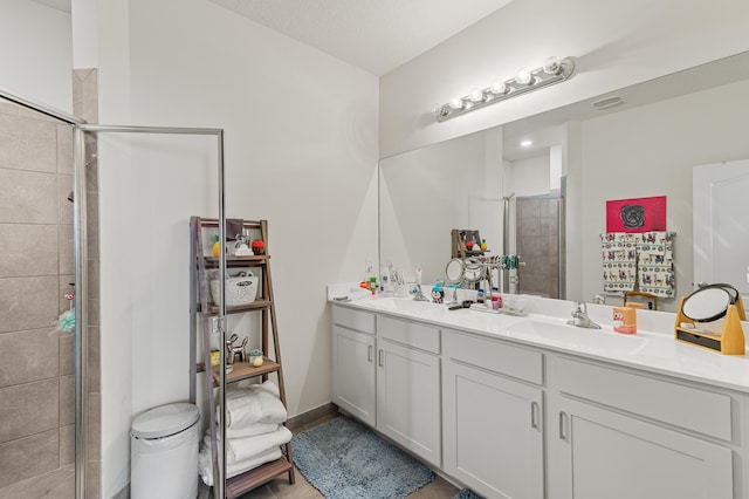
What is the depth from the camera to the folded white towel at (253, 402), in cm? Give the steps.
Edge pixels: (226, 411), (287, 412)
True size across the line of sight ≈ 32.3 cm
Size in the image = √((287 - 226)² + (412 - 411)²) = 61 px
Focal length ≈ 330 px
Depth = focal length · true size / size in the image = 330 · 32.3 / 61 = 174.7 cm
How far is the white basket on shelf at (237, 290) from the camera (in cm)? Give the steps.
Edge pixels: (210, 292), (257, 289)
True size across the line of sight ≈ 26.6 cm
Size in the image = √((257 - 210)² + (292 - 289)²) = 47 px
Depth = focal length · true size / size in the image = 330 · 26.6 / 47 = 186.8 cm
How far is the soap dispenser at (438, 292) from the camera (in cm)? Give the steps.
Edge pixels: (437, 278), (437, 303)
True size across the line of sight ≈ 17.8 cm
Size in the image = 303 - 278 = 25 px
Depth = focal length · true size / size in the image = 330 · 17.8 / 25 = 235.0 cm
